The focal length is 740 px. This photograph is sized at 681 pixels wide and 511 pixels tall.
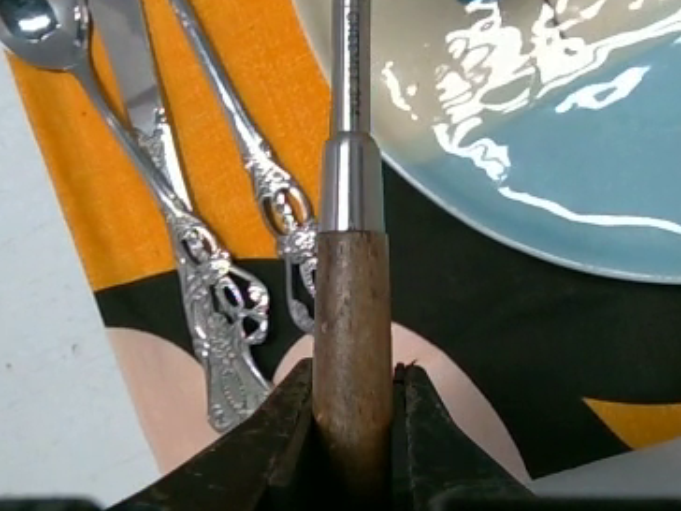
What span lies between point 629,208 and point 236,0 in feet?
0.42

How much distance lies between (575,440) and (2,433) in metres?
0.21

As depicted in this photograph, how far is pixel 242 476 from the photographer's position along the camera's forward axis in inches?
3.48

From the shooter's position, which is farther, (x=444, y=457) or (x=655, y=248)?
(x=655, y=248)

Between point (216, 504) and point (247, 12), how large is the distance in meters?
0.17

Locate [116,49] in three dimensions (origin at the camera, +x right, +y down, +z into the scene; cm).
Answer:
(-7.0, -6.5, 24.1)

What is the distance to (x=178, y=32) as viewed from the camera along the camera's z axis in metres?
0.23

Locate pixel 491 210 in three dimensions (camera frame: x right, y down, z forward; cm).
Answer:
(3.8, -1.1, 18.4)

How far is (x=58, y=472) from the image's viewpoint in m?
0.27

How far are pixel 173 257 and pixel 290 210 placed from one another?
0.05 meters

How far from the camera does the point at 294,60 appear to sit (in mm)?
215

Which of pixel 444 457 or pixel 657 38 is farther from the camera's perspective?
pixel 657 38

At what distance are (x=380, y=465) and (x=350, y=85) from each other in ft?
0.19

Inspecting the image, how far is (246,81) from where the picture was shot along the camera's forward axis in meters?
0.22

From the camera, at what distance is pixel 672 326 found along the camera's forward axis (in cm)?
17.4

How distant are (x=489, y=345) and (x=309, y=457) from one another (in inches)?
4.24

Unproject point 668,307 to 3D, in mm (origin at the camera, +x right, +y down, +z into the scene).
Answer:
(80, 13, 174)

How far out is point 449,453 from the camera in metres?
0.09

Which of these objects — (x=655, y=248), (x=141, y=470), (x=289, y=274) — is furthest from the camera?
(x=141, y=470)

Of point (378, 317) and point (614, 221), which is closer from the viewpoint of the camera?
point (378, 317)

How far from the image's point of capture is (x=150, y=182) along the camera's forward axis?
0.23m

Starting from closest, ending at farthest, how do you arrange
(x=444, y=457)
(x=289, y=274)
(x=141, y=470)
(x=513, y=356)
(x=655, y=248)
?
(x=444, y=457)
(x=655, y=248)
(x=513, y=356)
(x=289, y=274)
(x=141, y=470)

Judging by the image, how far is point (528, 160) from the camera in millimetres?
183
